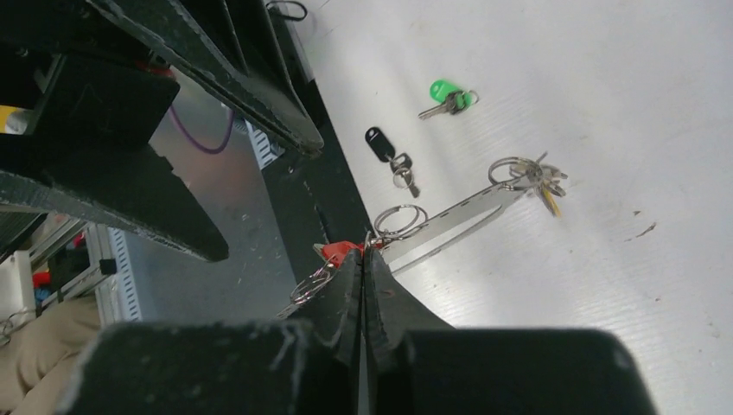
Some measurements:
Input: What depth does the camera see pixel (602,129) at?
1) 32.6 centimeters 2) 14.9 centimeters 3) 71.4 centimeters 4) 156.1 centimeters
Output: 1)
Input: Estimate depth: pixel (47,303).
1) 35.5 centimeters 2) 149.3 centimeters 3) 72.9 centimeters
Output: 3)
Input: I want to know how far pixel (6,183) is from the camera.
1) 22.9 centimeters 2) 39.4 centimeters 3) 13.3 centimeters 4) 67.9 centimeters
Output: 3)
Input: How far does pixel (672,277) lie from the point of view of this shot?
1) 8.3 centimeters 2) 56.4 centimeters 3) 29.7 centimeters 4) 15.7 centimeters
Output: 3)
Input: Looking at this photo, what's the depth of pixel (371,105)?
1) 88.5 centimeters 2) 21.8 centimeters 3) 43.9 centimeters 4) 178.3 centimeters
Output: 3)
